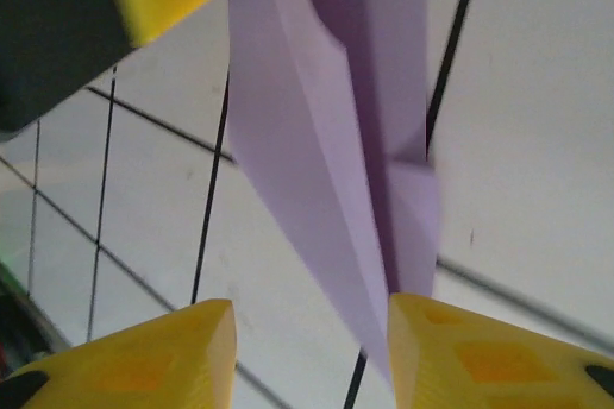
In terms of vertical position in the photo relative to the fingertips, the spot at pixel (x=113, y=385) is further down.
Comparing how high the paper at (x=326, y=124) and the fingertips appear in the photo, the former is higher.
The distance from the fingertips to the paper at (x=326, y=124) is 10.4cm.
